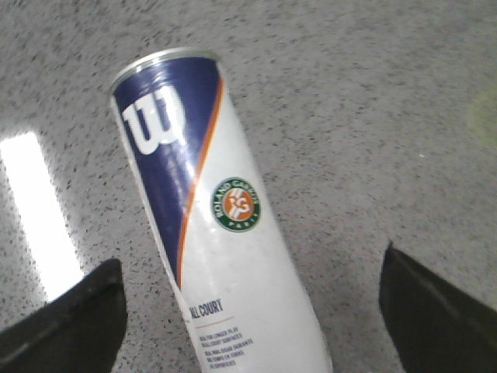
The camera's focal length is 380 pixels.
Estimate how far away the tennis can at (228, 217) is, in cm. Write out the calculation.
Actual span: about 6.3 cm
Edges: (157, 243), (269, 203)
Apparent span = sqrt((269 - 157)^2 + (243 - 203)^2) = 119 px
Depth = focal length * actual span / apparent span = 380 * 6.3 / 119 = 20.1 cm
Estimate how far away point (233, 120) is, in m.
0.210
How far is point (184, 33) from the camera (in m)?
0.298
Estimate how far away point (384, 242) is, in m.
0.299
